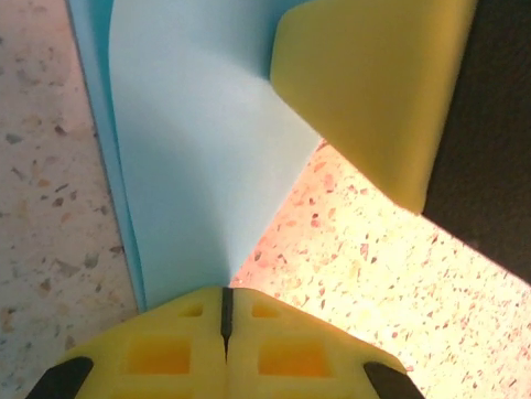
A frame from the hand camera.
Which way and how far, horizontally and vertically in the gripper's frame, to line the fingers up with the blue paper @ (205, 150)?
4 mm to the left; 36 mm up

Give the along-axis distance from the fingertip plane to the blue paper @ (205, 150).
7 mm

